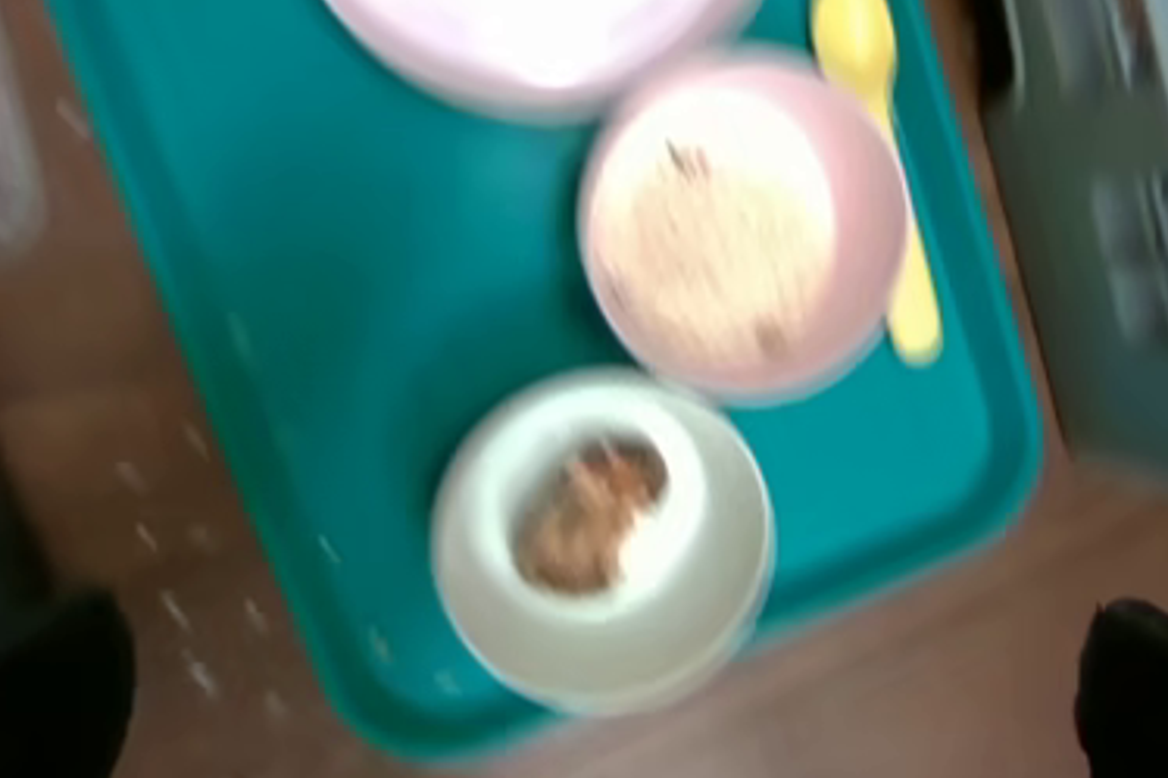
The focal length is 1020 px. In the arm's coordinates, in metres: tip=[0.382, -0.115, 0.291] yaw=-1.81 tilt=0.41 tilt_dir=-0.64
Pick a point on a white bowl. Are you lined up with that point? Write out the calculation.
White bowl: pixel (610, 654)
Where the gripper would land: (474, 308)
Gap right in the image ≈ 0.048 m
Gap up in the image ≈ -0.125 m
Image right, in the arm's axes = (cos(yaw), sin(yaw)) = (cos(-1.81), sin(-1.81)) = (-0.237, -0.972)
Image up, in the arm's axes = (-sin(yaw), cos(yaw)) = (0.972, -0.237)
Move = gap right × image right + gap up × image up = 0.048 × (-0.237, -0.972) + (-0.125) × (0.972, -0.237) = (-0.133, -0.017) m
Goal = tip + move = (0.382, -0.115) + (-0.133, -0.017) = (0.249, -0.132) m
Length of the move = √((-0.133)² + (-0.017)²) = 0.134 m
Lined up (within 0.02 m)? 0.134 ≥ 0.02, so no
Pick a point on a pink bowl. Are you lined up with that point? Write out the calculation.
Pink bowl: pixel (754, 85)
Where the gripper would land: (474, 308)
Gap right in the image ≈ 0.099 m
Gap up in the image ≈ 0.083 m
Image right, in the arm's axes = (cos(yaw), sin(yaw)) = (cos(-1.81), sin(-1.81)) = (-0.237, -0.972)
Image up, in the arm's axes = (-sin(yaw), cos(yaw)) = (0.972, -0.237)
Move = gap right × image right + gap up × image up = 0.099 × (-0.237, -0.972) + 0.083 × (0.972, -0.237) = (0.057, -0.116) m
Goal = tip + move = (0.382, -0.115) + (0.057, -0.116) = (0.439, -0.231) m
Length of the move = √(0.057² + (-0.116)²) = 0.129 m
Lined up (within 0.02 m)? 0.129 ≥ 0.02, so no
